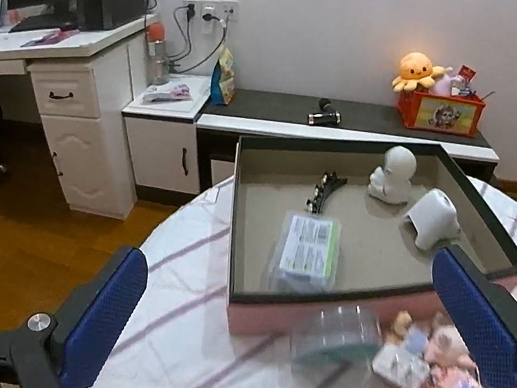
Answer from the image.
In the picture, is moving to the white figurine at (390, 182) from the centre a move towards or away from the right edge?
towards

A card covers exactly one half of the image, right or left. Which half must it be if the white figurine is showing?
left

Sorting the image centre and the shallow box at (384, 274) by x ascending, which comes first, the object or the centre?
the centre

